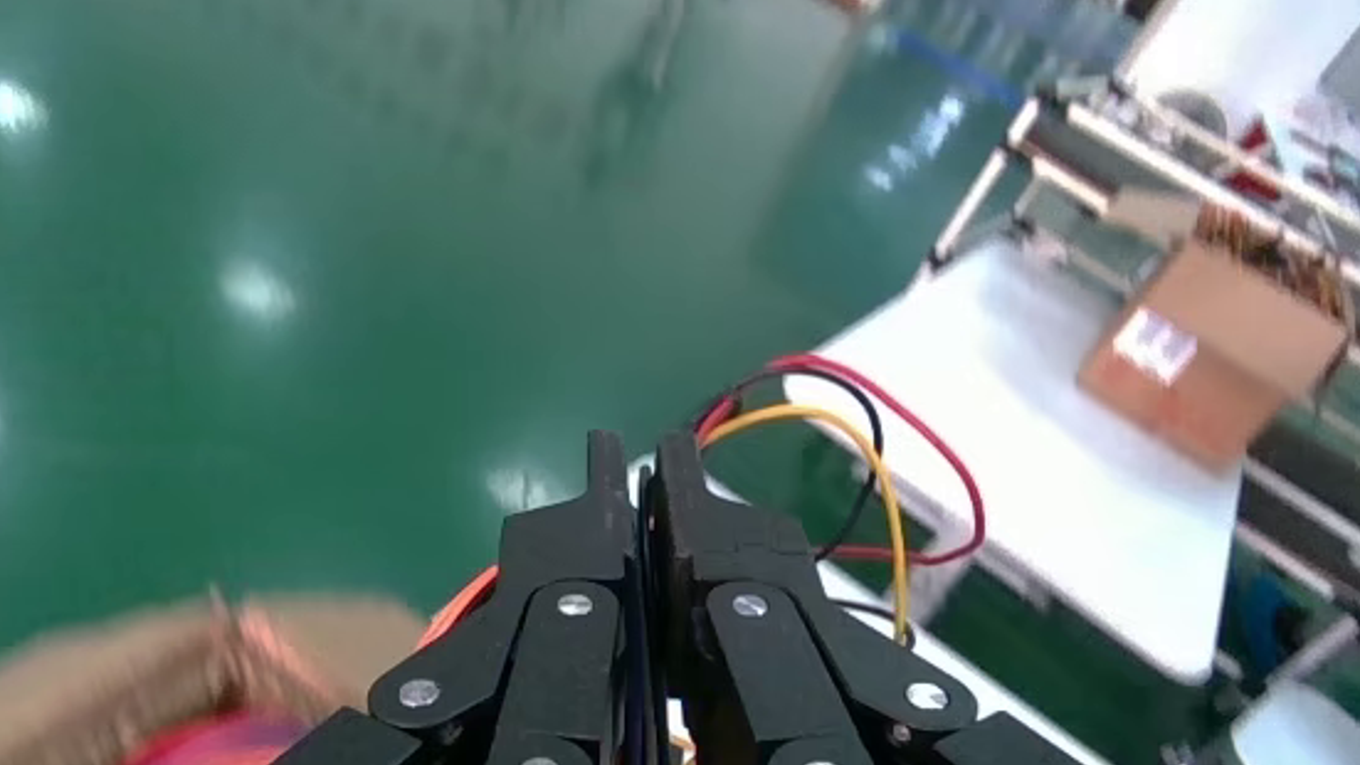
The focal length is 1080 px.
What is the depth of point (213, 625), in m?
0.365
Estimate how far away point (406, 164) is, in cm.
297.9
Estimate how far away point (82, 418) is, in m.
1.771
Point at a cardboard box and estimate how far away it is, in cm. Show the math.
Location: (1220, 349)
Edge pixels: (1121, 412), (1241, 261)
Apparent size = √((1241 - 1121)² + (412 - 261)²) = 193 px
Physical size ≈ 27.7 cm
Depth = focal length × physical size / apparent size = 1080 × 27.7 / 193 = 155.0 cm
